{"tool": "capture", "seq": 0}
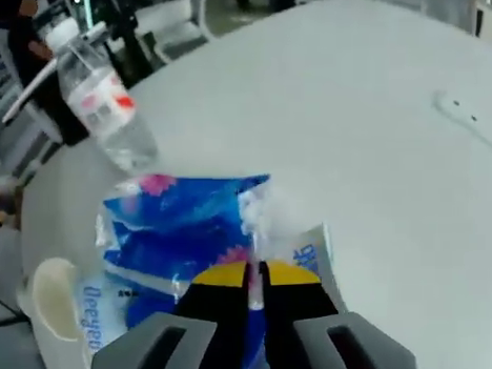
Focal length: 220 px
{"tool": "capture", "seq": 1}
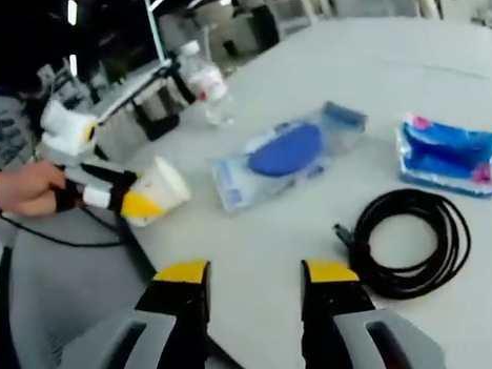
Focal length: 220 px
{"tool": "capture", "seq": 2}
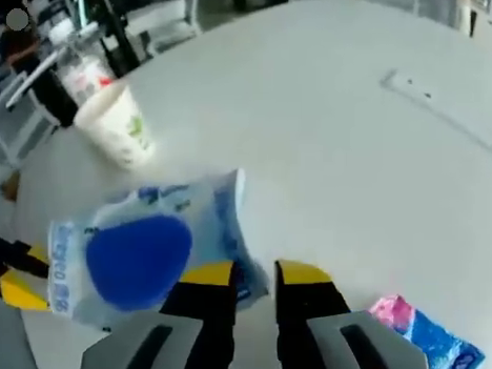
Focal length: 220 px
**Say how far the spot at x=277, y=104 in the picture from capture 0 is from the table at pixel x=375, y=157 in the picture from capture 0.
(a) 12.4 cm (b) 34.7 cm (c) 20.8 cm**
(a) 12.4 cm

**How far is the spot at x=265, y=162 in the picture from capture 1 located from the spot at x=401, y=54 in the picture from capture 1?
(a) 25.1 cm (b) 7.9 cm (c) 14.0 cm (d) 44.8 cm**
(d) 44.8 cm

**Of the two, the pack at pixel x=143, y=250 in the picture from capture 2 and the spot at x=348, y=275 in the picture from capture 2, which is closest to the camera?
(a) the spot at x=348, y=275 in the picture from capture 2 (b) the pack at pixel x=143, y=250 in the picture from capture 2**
(a) the spot at x=348, y=275 in the picture from capture 2

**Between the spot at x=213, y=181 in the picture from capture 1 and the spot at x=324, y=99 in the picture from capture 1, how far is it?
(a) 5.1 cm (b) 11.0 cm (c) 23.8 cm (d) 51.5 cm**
(c) 23.8 cm

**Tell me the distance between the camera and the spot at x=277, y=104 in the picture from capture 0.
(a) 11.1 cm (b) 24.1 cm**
(b) 24.1 cm

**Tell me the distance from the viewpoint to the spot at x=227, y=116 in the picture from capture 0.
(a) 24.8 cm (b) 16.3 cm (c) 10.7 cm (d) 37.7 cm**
(a) 24.8 cm

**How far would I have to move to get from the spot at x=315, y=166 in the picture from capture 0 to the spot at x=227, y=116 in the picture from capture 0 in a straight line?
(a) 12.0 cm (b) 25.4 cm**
(a) 12.0 cm

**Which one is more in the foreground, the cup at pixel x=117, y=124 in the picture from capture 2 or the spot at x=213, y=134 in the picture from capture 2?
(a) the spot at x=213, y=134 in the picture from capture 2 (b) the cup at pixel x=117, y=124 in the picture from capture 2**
(b) the cup at pixel x=117, y=124 in the picture from capture 2

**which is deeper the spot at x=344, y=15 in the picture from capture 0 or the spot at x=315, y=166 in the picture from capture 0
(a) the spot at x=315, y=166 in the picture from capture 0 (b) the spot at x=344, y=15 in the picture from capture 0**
(b) the spot at x=344, y=15 in the picture from capture 0

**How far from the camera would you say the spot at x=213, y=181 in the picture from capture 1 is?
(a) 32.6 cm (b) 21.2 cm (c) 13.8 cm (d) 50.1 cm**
(a) 32.6 cm

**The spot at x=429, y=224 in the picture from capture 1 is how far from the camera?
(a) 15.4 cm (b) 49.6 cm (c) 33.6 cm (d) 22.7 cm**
(a) 15.4 cm

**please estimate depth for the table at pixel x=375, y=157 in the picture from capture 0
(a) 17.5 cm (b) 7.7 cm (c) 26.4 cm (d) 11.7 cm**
(a) 17.5 cm

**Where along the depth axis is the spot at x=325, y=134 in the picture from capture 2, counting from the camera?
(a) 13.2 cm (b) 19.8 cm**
(b) 19.8 cm

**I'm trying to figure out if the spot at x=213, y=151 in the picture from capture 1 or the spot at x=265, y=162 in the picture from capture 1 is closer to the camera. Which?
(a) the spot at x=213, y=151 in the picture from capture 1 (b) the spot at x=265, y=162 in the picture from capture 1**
(b) the spot at x=265, y=162 in the picture from capture 1

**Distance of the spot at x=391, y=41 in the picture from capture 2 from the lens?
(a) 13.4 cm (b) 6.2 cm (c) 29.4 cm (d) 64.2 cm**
(c) 29.4 cm

